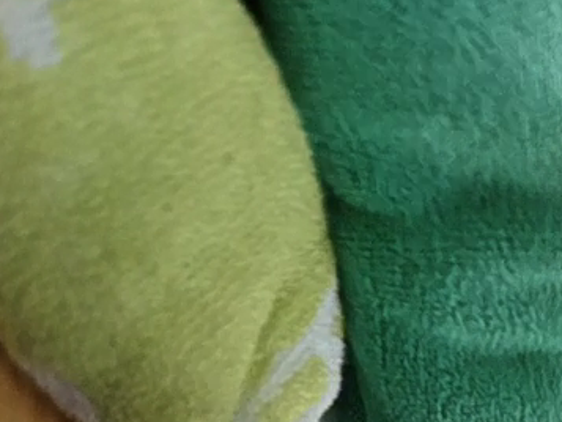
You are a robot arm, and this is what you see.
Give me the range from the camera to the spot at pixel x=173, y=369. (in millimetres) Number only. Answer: 58
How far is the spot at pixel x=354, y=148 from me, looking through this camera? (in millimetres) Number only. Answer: 71
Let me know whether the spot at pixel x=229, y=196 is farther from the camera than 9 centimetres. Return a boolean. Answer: False
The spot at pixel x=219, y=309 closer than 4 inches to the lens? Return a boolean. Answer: True
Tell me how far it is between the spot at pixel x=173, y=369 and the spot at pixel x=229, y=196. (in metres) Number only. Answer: 0.021
